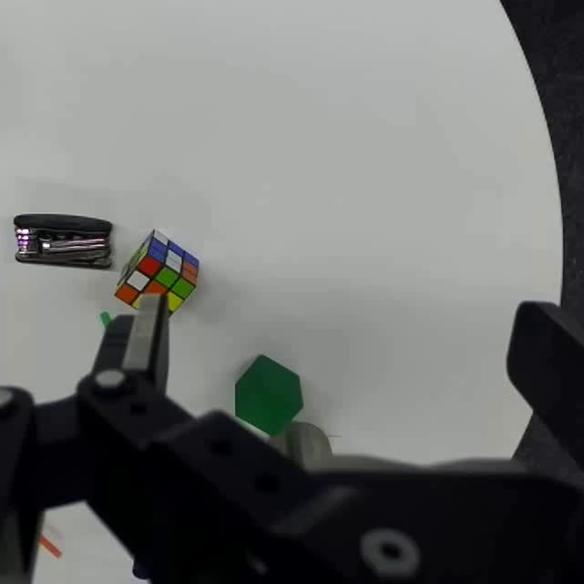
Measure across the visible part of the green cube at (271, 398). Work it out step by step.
Physical size ≈ 7.2 cm
Opposite edges: (239, 378), (296, 414)
Apparent size = sqrt((296 - 239)^2 + (414 - 378)^2) = 67 px
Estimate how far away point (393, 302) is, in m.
0.646
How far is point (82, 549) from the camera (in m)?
0.802
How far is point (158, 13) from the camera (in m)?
0.536
